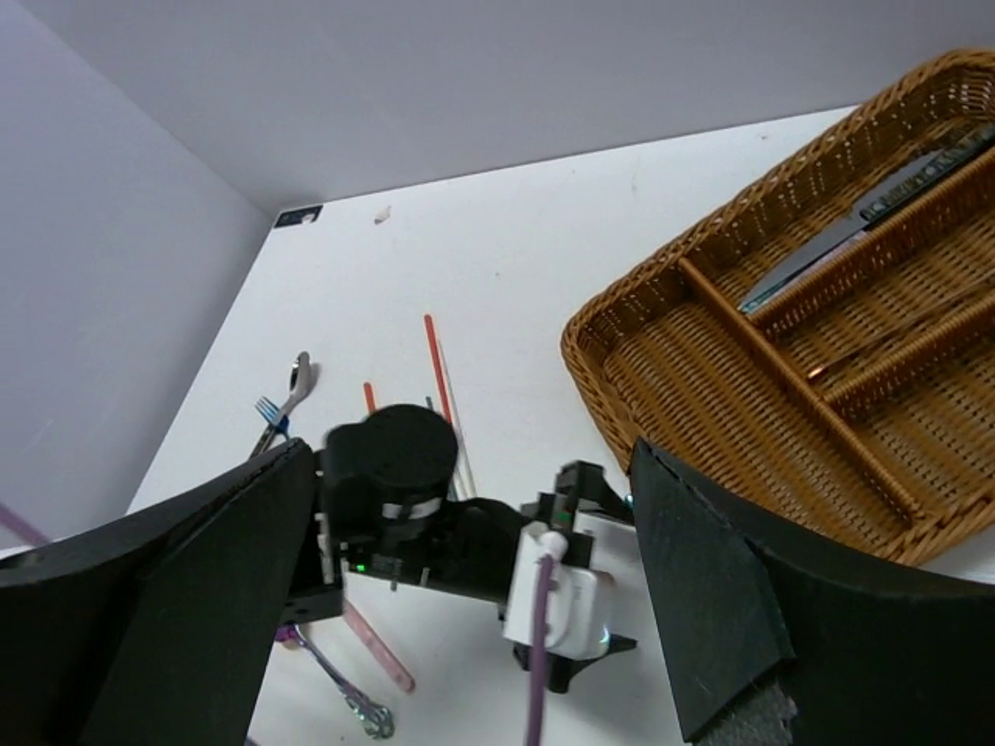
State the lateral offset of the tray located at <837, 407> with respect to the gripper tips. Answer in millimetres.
My estimate is 234 mm to the right.

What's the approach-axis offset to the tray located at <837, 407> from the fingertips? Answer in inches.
6.5 in in the pointing direction.

